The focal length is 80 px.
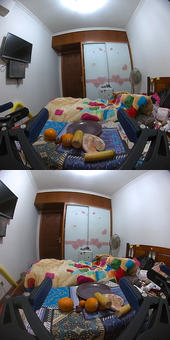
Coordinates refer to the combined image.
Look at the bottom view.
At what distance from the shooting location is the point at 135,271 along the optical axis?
2.754 ft

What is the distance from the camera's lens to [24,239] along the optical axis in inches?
62.93

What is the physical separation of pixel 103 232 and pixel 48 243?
1894mm

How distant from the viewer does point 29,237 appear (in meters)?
1.905

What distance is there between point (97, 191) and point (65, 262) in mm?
2390

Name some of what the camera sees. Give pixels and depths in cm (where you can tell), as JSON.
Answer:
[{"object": "orange", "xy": [66, 304], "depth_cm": 26.5}, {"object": "patterned cloth", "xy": [72, 320], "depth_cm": 22.0}, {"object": "purple plate", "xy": [93, 289], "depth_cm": 45.1}, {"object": "colourful blanket", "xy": [80, 272]}, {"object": "standing fan", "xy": [114, 242], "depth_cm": 195.9}]

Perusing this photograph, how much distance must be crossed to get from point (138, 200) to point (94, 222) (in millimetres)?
1462

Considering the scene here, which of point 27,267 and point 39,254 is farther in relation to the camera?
point 39,254

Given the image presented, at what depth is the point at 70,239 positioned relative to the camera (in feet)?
7.367

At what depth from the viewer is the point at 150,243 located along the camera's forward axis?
111.9 centimetres

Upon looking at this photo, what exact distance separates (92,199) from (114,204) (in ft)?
2.420

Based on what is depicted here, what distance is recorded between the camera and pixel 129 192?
1.375 meters

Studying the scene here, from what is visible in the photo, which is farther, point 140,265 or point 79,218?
point 79,218

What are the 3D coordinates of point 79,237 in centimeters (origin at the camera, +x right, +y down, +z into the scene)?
(-15.7, -51.2, 228.8)

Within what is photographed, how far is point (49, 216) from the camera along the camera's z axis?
2.503m

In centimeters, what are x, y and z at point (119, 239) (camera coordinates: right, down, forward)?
(92.7, -42.7, 199.9)

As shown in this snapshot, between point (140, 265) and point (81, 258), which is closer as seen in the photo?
point (140, 265)

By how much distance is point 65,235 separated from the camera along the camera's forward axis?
2.194 meters
